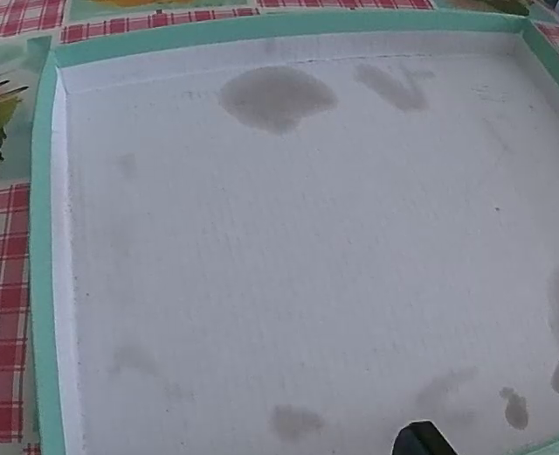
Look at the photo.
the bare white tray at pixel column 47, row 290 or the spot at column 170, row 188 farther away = spot at column 170, row 188
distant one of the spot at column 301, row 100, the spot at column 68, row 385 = spot at column 301, row 100
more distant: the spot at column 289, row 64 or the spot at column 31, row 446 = spot at column 289, row 64
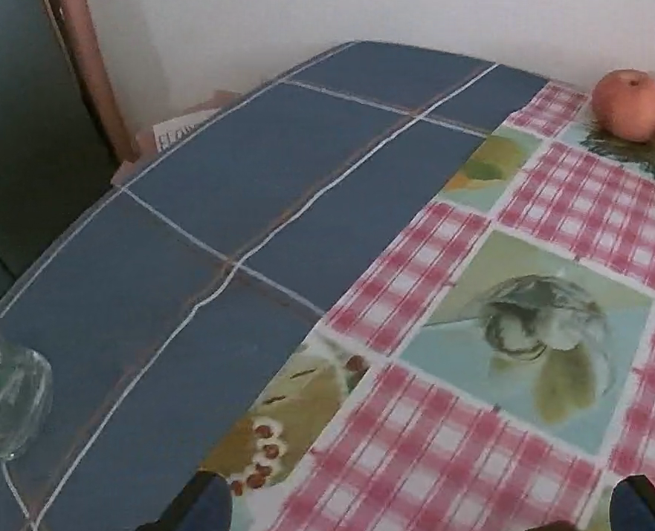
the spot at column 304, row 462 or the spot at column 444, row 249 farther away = spot at column 444, row 249
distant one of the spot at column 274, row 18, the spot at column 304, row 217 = spot at column 274, row 18
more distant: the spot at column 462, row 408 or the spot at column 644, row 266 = spot at column 644, row 266
